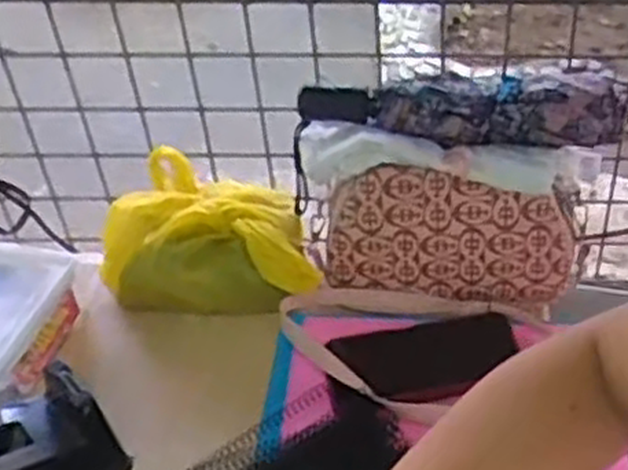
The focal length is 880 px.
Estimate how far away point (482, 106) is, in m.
0.71
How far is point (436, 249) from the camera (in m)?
0.75
